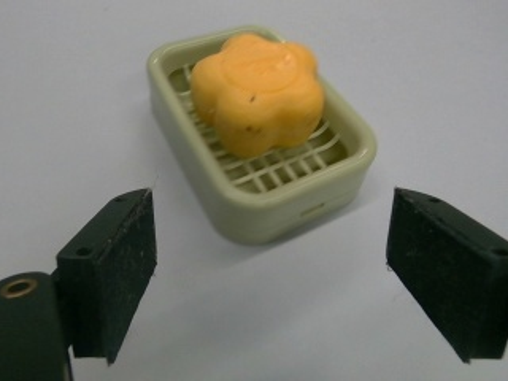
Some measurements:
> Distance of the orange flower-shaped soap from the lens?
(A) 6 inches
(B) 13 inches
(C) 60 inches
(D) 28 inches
A
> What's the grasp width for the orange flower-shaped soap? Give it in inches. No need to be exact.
2 inches
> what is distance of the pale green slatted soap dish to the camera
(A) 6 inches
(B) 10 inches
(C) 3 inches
A
